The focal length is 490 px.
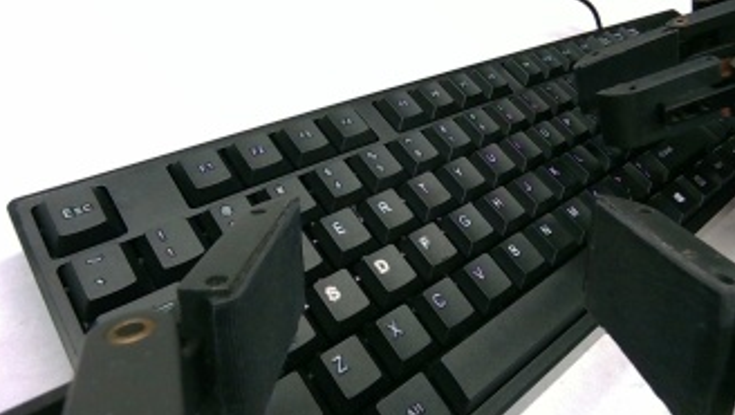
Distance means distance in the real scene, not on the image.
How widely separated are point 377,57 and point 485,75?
0.062 m

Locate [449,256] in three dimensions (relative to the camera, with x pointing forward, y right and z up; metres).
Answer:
(0.164, 0.028, -0.017)

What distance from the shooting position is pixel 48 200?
0.146 meters

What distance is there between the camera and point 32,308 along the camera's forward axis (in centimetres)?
14.8

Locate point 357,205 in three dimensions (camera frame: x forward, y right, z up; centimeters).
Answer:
(17.4, -0.3, 0.1)

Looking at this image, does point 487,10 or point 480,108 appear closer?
point 480,108

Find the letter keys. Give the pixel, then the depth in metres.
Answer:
(426, 176), 0.183 metres

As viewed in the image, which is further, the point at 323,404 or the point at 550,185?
the point at 550,185

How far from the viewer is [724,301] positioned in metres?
0.060

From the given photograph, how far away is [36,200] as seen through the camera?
5.81 inches

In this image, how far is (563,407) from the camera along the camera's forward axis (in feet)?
0.529

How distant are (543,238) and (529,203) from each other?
1.7cm

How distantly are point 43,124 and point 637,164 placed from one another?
9.82 inches

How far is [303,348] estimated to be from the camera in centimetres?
13.7

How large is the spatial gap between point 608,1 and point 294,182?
34.3cm

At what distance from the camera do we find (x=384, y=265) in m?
0.156

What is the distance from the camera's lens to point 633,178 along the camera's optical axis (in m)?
0.213

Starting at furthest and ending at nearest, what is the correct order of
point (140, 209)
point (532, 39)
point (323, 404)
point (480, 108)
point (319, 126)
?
point (532, 39)
point (480, 108)
point (319, 126)
point (140, 209)
point (323, 404)
